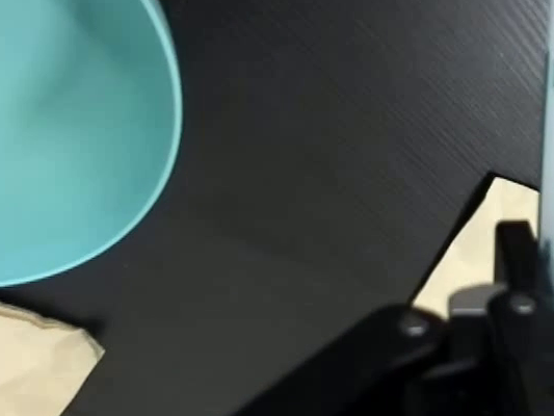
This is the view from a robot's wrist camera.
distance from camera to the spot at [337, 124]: 0.36 meters
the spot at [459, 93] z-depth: 0.35 meters
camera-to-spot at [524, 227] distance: 0.15 meters
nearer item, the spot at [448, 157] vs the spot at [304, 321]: the spot at [448, 157]
